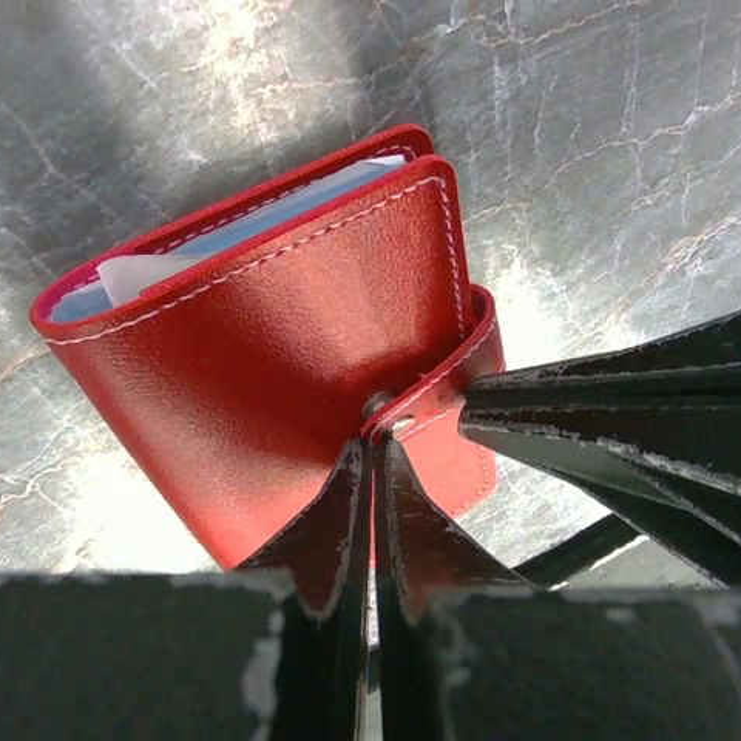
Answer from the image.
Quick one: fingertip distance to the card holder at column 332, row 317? 3.9 cm
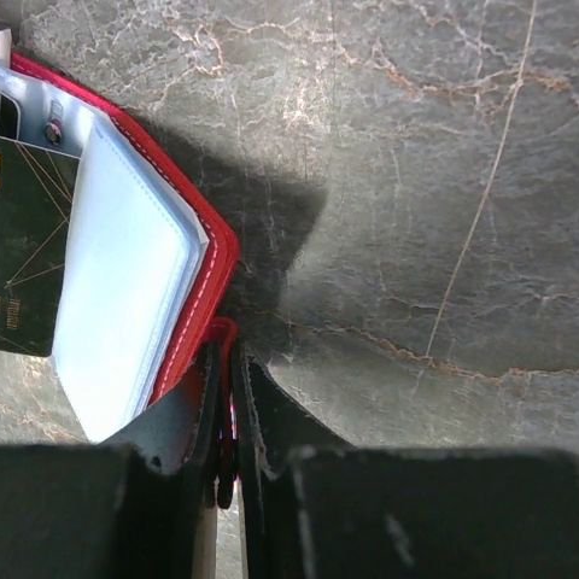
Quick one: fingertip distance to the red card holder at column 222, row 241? 3.6 cm
